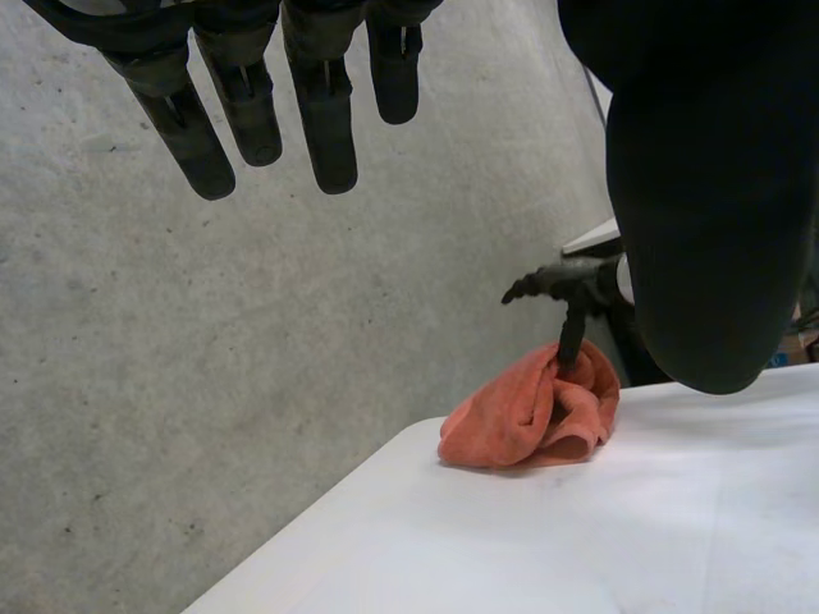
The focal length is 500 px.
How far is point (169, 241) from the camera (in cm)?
68.4
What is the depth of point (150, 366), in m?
0.626
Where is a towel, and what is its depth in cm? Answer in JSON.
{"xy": [532, 418], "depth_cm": 57.1}
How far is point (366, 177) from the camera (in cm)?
103.2
